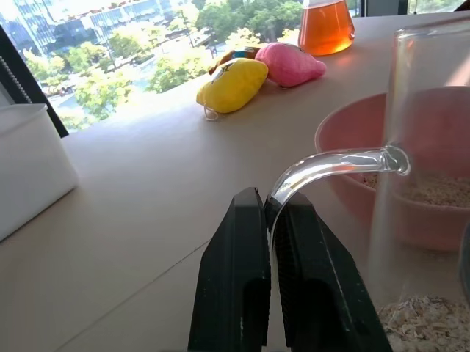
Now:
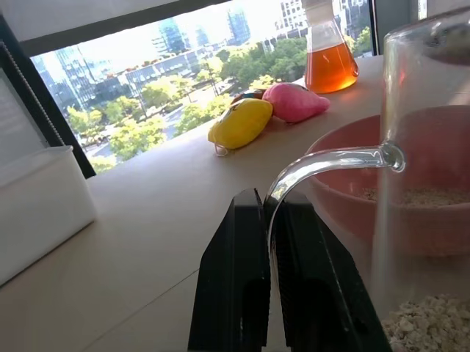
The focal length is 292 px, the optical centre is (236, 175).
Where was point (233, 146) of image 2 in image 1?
[225, 110]
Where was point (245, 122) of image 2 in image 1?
[239, 84]
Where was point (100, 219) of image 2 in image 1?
[82, 186]
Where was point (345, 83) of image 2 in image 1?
[340, 46]
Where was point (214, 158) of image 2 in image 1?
[204, 122]
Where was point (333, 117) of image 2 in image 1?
[329, 83]
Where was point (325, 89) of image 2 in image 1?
[319, 51]
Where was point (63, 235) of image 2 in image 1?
[42, 204]
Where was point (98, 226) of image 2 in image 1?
[80, 193]
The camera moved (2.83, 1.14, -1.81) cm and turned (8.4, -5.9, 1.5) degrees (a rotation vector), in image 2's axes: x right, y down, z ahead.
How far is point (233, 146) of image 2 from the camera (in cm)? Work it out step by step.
In image 1: (225, 110)
Lens distortion: small
Corrected for the turn = (225, 110) rotated by (-8.4, 5.9, -1.5) degrees = (254, 154)
Parallax in x = 254 - 233 = 21 px
Pixels from centre = 254 - 236 = 18 px
Depth = (focal length * move right - pixels from centre * move ahead) / parallax = (292 * 2.83 - 18 * (-1.81)) / 21 = (826.36 - (-32.58)) / 21 = 858.94 / 21 = 40.9 cm
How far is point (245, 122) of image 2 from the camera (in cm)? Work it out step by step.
In image 1: (239, 84)
Lens distortion: small
Corrected for the turn = (239, 84) rotated by (-8.4, 5.9, -1.5) degrees = (267, 128)
Parallax in x = 267 - 245 = 22 px
Pixels from centre = 267 - 236 = 31 px
Depth = (focal length * move right - pixels from centre * move ahead) / parallax = (292 * 2.83 - 31 * (-1.81)) / 22 = (826.36 - (-56.11)) / 22 = 882.47 / 22 = 40.1 cm
